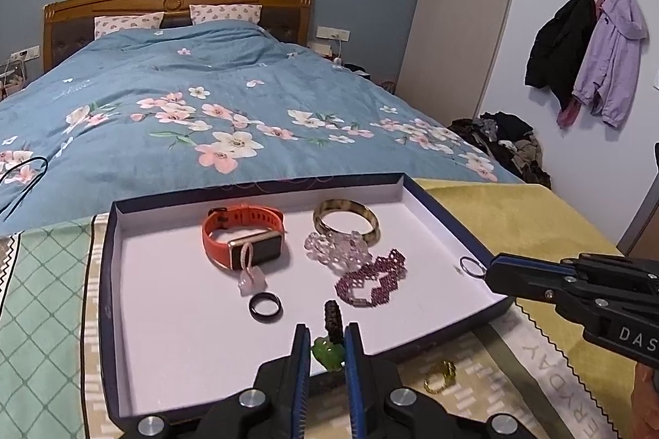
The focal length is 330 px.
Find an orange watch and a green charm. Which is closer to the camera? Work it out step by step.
Orange watch: at (266, 243), depth ≈ 24.4 cm
Green charm: at (329, 355), depth ≈ 12.3 cm
Depths: 12.3 < 24.4
Answer: green charm
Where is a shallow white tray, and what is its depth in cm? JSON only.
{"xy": [186, 340], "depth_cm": 19.2}
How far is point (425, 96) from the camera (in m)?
2.238
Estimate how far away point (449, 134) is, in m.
0.935
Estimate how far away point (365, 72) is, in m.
2.303
